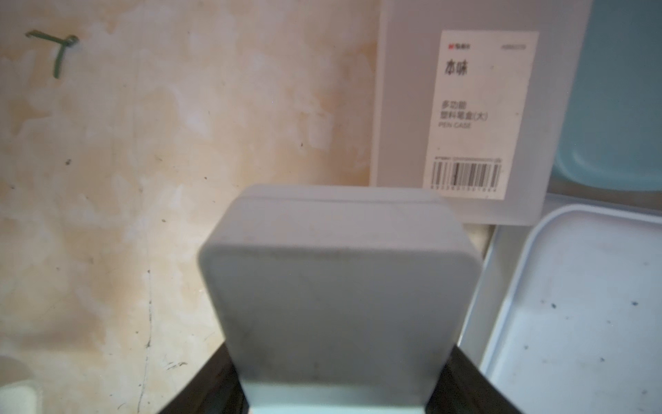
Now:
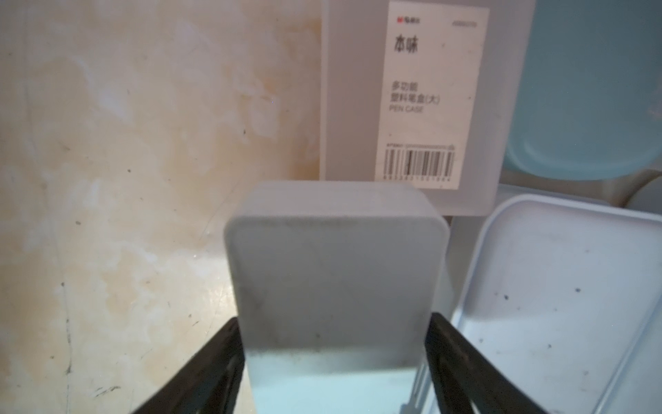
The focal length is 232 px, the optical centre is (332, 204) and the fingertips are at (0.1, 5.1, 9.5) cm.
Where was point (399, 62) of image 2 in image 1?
[449, 84]
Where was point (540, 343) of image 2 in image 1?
[591, 355]
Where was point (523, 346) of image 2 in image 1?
[572, 357]
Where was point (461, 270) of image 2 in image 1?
[509, 268]
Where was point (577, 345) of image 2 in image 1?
[632, 362]
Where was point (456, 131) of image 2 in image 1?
[503, 145]
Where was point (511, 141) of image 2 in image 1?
[560, 153]
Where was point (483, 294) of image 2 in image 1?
[529, 300]
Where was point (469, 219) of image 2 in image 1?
[515, 227]
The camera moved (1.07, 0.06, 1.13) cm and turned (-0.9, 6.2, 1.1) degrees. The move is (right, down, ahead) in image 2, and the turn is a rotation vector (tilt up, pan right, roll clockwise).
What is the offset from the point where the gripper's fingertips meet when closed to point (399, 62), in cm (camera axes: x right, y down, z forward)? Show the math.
Same point in image 1: (449, 84)
Lens distortion: small
Without the rotation = (449, 84) rotated by (0.9, -6.2, -1.1) degrees = (418, 83)
Parallax in y = 83 - 62 = 21 px
Pixels from centre = 83 - 204 = -121 px
Depth = (focal length × move down - pixels from centre × move ahead) / parallax = (232 × 0.06 - (-121) × 1.13) / 21 = (13.92 - (-136.73)) / 21 = 150.65 / 21 = 7.2 cm
Right of the camera ≈ 2.1 cm
Down from the camera ≈ -4.1 cm
From the fingertips = (right, down, depth) - fingertips = (2.1, -4.1, 7.2) - (0.1, 5.1, 9.5) = (2.0, -9.2, -2.3) cm
Is that point where the fingertips would close? no
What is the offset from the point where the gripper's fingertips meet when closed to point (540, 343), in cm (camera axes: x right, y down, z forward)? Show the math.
Same point in image 1: (591, 355)
Lens distortion: small
Without the rotation = (591, 355) rotated by (0.9, -6.2, -1.1) degrees = (541, 331)
Parallax in y = 331 - 343 = -12 px
Pixels from centre = 331 - 204 = 127 px
Depth = (focal length × move down - pixels from centre × move ahead) / parallax = (232 × 0.06 - 127 × 1.13) / (-12) = (13.92 - 143.51) / (-12) = -129.59 / (-12) = 10.8 cm
Right of the camera ≈ 9.7 cm
Down from the camera ≈ 6.1 cm
From the fingertips = (right, down, depth) - fingertips = (9.7, 6.1, 10.8) - (0.1, 5.1, 9.5) = (9.6, 1.0, 1.3) cm
Is that point where the fingertips would close? no
